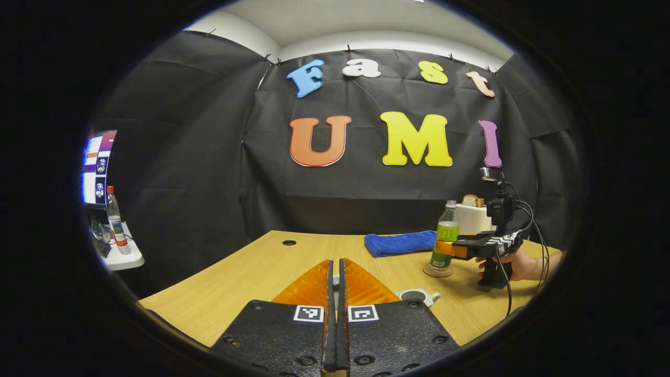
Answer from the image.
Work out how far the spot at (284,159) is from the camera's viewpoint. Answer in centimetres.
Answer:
About 78.4 cm.
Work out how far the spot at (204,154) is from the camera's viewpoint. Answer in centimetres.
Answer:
About 56.0 cm.
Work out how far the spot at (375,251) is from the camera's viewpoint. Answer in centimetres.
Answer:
About 47.7 cm.
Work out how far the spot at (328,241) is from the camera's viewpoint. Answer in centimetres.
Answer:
About 62.1 cm.
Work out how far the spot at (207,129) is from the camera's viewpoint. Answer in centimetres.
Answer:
About 55.8 cm.
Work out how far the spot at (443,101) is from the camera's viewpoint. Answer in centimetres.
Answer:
About 65.1 cm.
